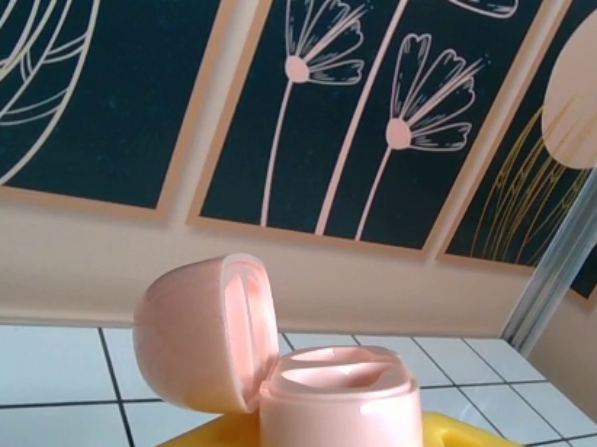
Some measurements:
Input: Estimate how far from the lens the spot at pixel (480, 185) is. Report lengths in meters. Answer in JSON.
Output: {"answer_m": 0.727}
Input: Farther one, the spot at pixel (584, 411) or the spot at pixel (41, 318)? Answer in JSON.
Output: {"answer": "spot at pixel (584, 411)"}
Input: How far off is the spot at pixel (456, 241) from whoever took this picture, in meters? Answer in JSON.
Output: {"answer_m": 0.759}
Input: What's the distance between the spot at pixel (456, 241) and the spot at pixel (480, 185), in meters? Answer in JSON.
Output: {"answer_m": 0.083}
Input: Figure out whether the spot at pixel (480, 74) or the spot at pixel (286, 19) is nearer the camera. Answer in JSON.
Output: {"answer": "spot at pixel (286, 19)"}
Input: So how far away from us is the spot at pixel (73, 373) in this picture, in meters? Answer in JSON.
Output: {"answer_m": 0.479}
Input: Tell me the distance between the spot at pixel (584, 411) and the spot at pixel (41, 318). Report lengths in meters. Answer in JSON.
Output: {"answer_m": 0.727}
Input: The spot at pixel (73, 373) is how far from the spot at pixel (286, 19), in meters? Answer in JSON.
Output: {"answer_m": 0.354}
